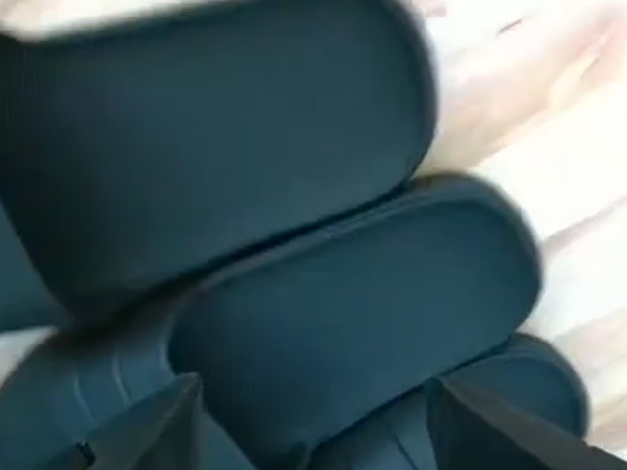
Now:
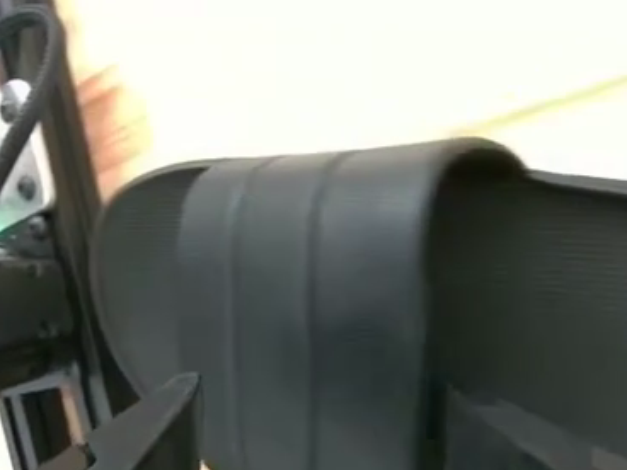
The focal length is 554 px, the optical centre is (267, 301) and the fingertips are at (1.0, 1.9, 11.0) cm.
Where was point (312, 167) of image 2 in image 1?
out of view
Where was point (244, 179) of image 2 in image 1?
out of view
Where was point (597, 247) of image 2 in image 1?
[89, 73]
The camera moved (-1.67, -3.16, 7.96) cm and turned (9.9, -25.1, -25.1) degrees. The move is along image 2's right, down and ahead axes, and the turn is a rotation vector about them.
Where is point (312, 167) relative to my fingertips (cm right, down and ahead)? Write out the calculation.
In image 1: out of view, so can't triangulate
Estimated depth ≈ 12.1 cm
Right of the camera = (x - centre x) * depth / focal length = (312 - 267) * 12.1 / 554 = 1.0 cm
Down from the camera = (y - centre y) * depth / focal length = (167 - 301) * 12.1 / 554 = -2.9 cm
Offset = (right, down, depth) - fingertips = (1.0, -2.9, 12.1) - (1.0, 1.9, 11.0) = (0.0, -4.8, 1.1) cm
Would closing now pinch that exact spot? no
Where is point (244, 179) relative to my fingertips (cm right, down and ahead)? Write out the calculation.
In image 1: out of view, so can't triangulate
Estimated depth ≈ 13.4 cm
Right of the camera = (x - centre x) * depth / focal length = (244 - 267) * 13.4 / 554 = -0.6 cm
Down from the camera = (y - centre y) * depth / focal length = (179 - 301) * 13.4 / 554 = -3.0 cm
Offset = (right, down, depth) - fingertips = (-0.6, -3.0, 13.4) - (1.0, 1.9, 11.0) = (-1.6, -4.9, 2.4) cm
Would closing now pinch that exact spot? no
